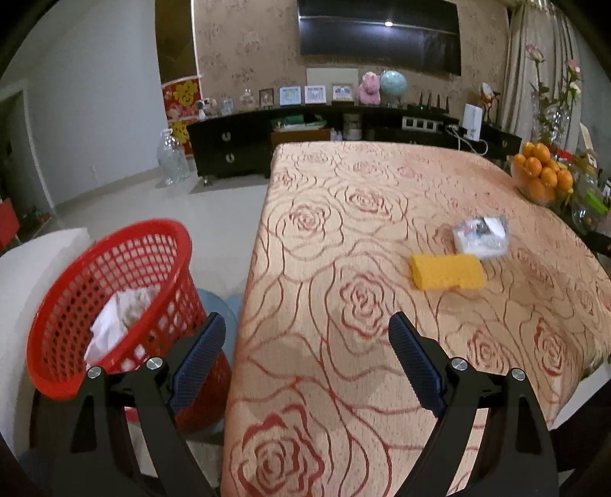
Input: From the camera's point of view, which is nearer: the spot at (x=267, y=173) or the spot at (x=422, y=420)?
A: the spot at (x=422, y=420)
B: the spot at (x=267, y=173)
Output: A
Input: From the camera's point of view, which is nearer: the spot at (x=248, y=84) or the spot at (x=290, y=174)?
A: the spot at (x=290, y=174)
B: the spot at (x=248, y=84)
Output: A
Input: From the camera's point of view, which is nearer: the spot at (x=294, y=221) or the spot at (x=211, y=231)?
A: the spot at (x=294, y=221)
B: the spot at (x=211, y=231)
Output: A
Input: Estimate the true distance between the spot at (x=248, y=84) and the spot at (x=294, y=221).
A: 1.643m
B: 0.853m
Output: A
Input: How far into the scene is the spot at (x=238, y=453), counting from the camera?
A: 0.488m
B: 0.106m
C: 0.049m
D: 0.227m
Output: B
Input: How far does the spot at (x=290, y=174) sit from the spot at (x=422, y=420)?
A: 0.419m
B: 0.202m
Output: A
